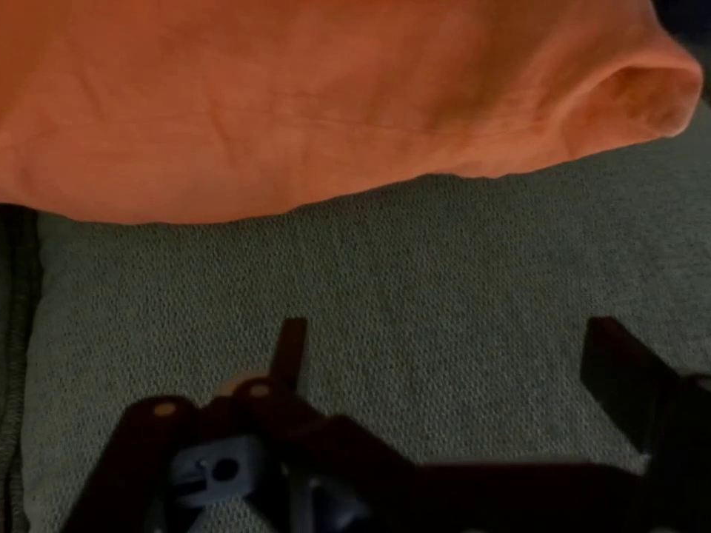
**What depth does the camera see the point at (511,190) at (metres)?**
0.344 m

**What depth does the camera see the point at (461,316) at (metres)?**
0.293 m

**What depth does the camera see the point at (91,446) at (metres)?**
0.260 m

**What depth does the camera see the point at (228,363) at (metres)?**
0.274 m

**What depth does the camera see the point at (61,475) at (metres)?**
0.258 m

